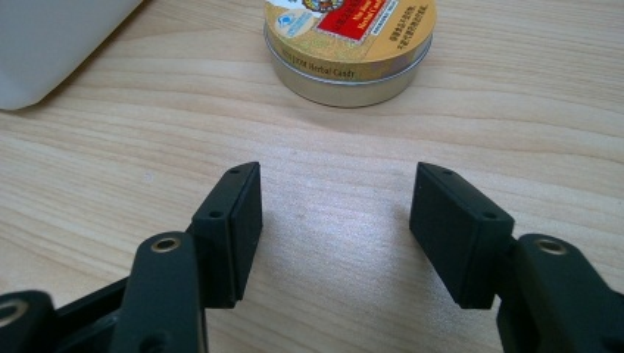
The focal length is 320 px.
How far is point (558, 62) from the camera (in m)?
0.15
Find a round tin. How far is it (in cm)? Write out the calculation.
Position in the image: (349, 46)
Edge pixels: (273, 53), (426, 53)
Apparent span = 426 - 273 = 153 px
True span: about 6.0 cm
Depth = focal length * true span / apparent span = 320 * 6.0 / 153 = 12.5 cm
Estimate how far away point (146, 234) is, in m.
0.11
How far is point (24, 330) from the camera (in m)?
0.05
